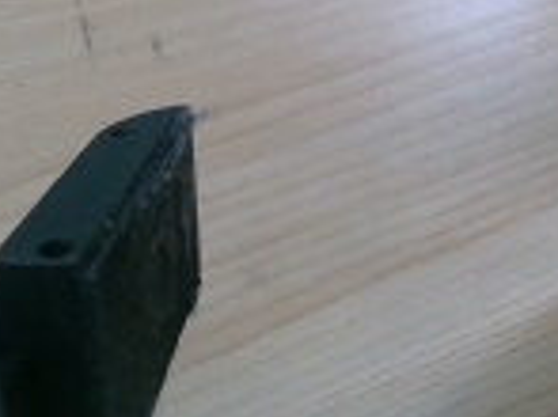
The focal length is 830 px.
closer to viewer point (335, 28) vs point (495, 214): Point (495, 214).
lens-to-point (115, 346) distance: 3.1 inches.
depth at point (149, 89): 10.3 inches.
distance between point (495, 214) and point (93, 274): 6.5 inches.
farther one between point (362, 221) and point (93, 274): Point (362, 221).
